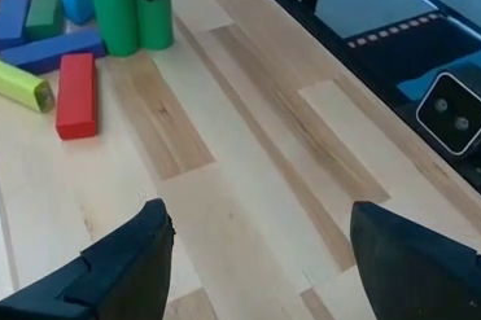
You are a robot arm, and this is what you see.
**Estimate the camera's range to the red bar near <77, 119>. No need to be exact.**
11 inches

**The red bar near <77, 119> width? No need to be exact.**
1 inch

